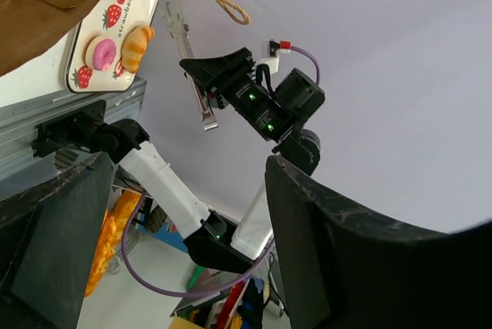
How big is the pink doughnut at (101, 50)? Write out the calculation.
Physical span ≈ 6.3 cm
Edge pixels: (93, 68), (108, 38)
Span in pixels = √((108 - 93)² + (68 - 38)²) = 34 px
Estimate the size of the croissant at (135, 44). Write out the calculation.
Physical span ≈ 10.5 cm
Edge pixels: (125, 68), (144, 26)
Span in pixels = √((144 - 125)² + (68 - 26)²) = 46 px
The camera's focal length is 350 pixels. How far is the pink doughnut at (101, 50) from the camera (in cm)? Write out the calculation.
Distance = focal length × physical span / span in pixels = 350 × 6.3 / 34 = 64.9 cm
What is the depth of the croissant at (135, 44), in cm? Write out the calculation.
Distance = focal length × physical span / span in pixels = 350 × 10.5 / 46 = 79.9 cm
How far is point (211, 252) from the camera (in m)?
0.641
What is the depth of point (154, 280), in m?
2.865
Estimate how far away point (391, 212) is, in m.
0.857
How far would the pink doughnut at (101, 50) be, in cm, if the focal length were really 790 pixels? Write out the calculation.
Distance = focal length × physical span / span in pixels = 790 × 6.3 / 34 = 146.4 cm
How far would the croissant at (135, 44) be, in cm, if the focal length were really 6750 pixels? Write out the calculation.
Distance = focal length × physical span / span in pixels = 6750 × 10.5 / 46 = 1540.8 cm
